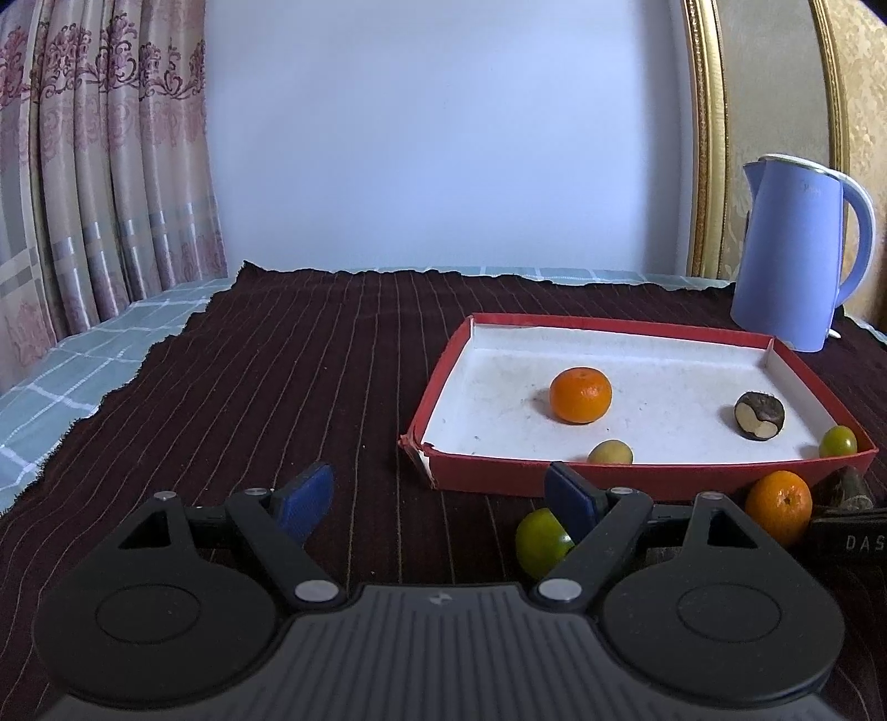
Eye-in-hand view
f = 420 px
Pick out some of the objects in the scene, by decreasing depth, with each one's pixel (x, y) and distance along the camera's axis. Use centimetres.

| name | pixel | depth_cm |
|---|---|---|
| white box with red rim | [483, 421] | 28.5 |
| orange fruit | [577, 395] | 26.7 |
| brown mushroom | [758, 416] | 22.8 |
| green fruit | [611, 451] | 21.2 |
| green fruit | [541, 542] | 16.4 |

